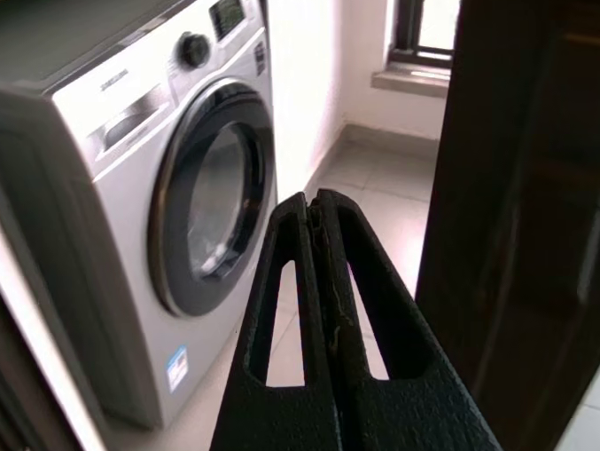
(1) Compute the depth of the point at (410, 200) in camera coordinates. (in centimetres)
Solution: Maybe 190.1 centimetres.
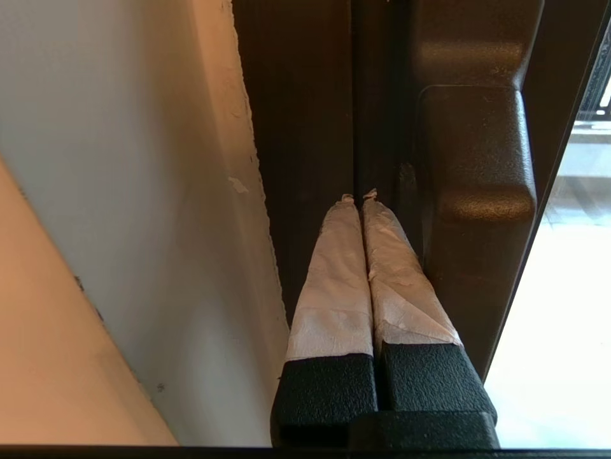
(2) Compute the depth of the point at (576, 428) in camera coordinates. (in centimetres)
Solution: Maybe 106.7 centimetres.
